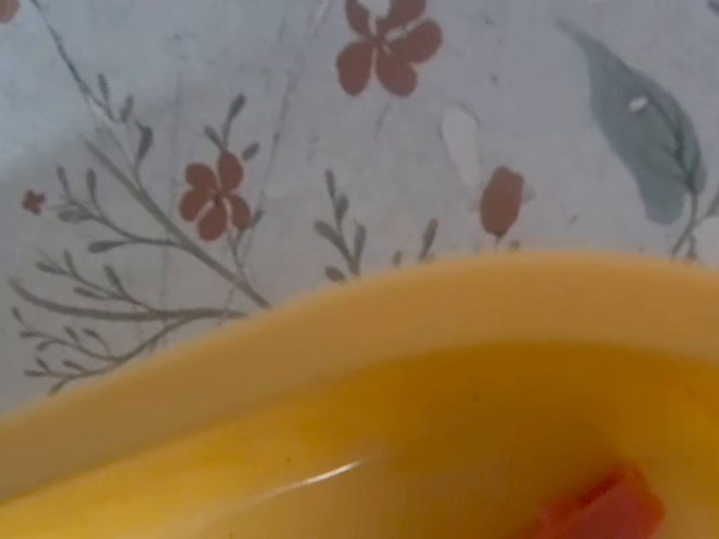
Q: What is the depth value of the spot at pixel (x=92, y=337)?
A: 13.0 centimetres.
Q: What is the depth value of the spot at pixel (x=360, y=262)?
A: 11.8 centimetres.
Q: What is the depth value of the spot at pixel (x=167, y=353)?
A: 12.6 centimetres.
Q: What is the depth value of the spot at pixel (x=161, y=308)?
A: 12.7 centimetres.
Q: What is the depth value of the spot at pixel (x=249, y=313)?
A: 12.3 centimetres.
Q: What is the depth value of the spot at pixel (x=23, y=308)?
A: 13.4 centimetres.
